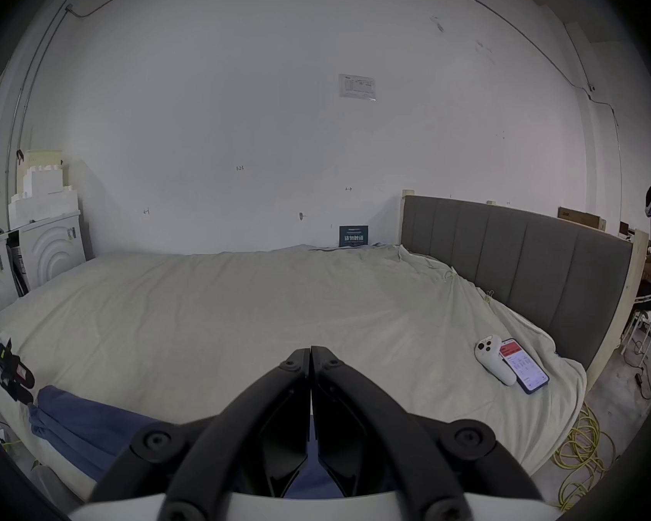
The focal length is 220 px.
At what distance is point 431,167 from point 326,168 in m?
0.690

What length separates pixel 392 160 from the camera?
117.8cm

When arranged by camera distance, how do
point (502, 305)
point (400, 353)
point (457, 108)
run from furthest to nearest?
point (457, 108), point (502, 305), point (400, 353)

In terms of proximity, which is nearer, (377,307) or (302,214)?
(377,307)

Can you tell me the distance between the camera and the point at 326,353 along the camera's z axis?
0.326 feet

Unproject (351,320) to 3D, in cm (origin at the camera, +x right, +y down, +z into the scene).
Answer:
(6.4, 14.9, 53.2)

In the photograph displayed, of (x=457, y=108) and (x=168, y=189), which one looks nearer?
(x=168, y=189)

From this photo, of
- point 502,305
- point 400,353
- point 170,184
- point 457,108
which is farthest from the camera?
point 457,108

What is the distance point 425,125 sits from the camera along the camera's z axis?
113.5cm

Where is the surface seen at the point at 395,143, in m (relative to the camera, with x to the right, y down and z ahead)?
(0.425, -0.693, 1.150)

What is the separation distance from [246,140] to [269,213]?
429 millimetres

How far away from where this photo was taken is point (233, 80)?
0.882 meters

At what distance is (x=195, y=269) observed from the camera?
0.830 metres

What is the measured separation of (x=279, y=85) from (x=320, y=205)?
74.4 centimetres

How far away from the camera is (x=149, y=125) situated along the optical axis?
859 mm

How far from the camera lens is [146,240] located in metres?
1.066

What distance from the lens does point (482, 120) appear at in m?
1.163

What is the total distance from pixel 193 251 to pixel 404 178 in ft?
4.425

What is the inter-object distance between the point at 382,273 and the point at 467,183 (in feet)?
3.665

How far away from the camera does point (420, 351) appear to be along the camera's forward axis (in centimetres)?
41.4

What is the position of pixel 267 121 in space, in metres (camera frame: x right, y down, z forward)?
(-0.310, -0.755, 1.004)

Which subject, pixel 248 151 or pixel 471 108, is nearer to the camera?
pixel 248 151

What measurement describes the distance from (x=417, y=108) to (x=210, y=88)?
1.260 m
